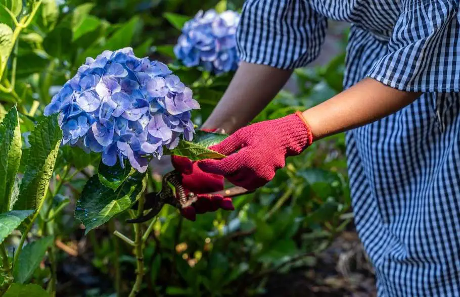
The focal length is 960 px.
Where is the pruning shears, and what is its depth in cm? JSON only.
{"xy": [176, 199], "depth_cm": 171.9}
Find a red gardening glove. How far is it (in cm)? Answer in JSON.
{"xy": [259, 150], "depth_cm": 155.8}
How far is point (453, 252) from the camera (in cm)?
186.8
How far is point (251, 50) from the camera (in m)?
1.96
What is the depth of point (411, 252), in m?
1.92
